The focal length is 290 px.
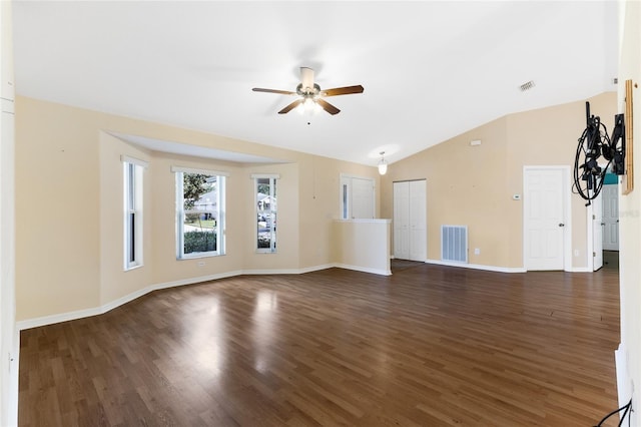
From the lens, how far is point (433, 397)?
202 cm

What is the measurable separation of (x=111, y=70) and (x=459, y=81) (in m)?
4.46

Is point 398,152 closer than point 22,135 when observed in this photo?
No

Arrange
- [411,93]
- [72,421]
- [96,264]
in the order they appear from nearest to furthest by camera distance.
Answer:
[72,421] < [96,264] < [411,93]

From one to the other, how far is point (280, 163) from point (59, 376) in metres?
4.57

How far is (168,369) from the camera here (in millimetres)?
2393

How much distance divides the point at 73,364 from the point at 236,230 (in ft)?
11.8

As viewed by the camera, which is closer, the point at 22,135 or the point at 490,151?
the point at 22,135

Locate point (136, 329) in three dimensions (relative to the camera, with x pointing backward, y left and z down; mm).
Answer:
(-3215, 2036, 1281)

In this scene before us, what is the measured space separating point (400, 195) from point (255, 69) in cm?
562

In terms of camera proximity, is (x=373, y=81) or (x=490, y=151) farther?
(x=490, y=151)

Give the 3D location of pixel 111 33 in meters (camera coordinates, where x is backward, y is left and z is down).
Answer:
(-2.53, 1.82, -1.57)

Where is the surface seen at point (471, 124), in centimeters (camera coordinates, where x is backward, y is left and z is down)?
(-632, -328, -193)

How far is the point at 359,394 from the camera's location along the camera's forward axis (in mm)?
2061

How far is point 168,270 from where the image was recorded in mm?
5055

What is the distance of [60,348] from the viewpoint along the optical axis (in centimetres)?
278

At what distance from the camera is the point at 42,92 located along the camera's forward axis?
3211mm

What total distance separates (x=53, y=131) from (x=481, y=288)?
6405 mm

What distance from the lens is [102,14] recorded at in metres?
2.33

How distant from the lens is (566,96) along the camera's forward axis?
5441 millimetres

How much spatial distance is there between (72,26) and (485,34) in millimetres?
4066

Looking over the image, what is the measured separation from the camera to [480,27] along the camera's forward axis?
315cm

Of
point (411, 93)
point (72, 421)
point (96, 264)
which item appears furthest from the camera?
point (411, 93)
